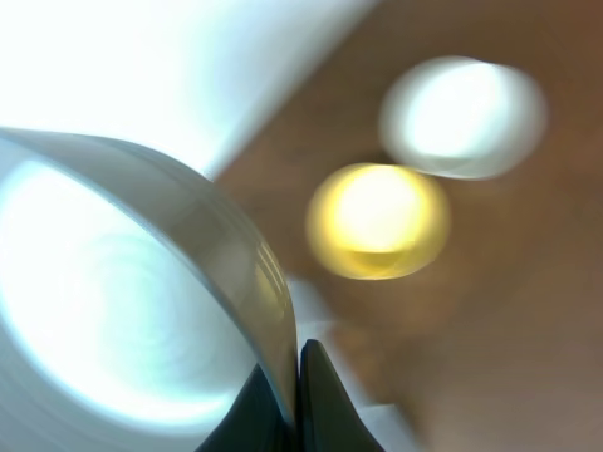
Check which of point (307, 327) and point (535, 113) is farther from the camera. -> Point (307, 327).
the depth at point (464, 269)? -> 40.2 centimeters.
Estimate the distance from the camera to point (293, 54). -> 49.9 centimeters.
distance from camera to point (361, 26)? -> 50.2 centimeters.
How far is point (474, 414) from where the picture was taken? -> 37.6 centimeters.
